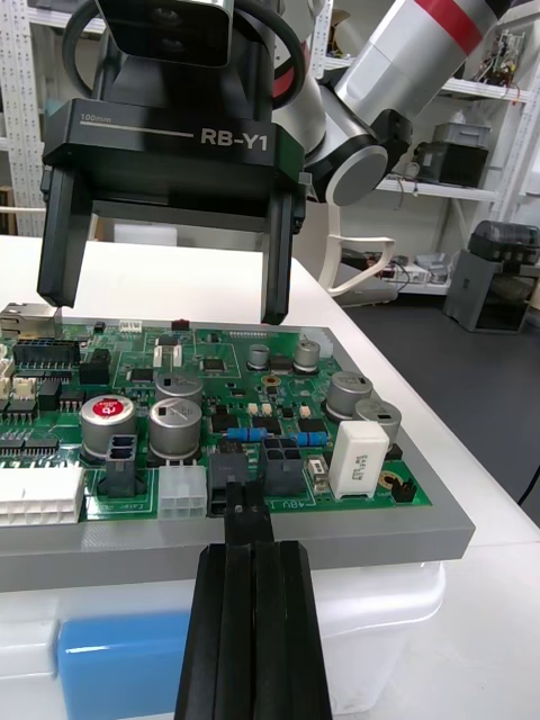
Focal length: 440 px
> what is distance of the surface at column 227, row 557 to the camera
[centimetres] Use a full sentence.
The image puts the surface at column 227, row 557 at a depth of 9.7 cm.
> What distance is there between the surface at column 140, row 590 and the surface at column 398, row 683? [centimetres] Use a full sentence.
A string stretched from the surface at column 140, row 590 to the surface at column 398, row 683 would measure 18.3 cm.
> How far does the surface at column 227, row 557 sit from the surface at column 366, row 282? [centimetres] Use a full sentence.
The surface at column 227, row 557 lies at a distance from the surface at column 366, row 282 of about 190.3 cm.
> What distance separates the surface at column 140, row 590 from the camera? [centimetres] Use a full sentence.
Looking through the camera, the surface at column 140, row 590 is about 14.8 cm away.
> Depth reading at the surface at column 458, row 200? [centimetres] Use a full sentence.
From the lens, the surface at column 458, row 200 is about 333.8 cm away.
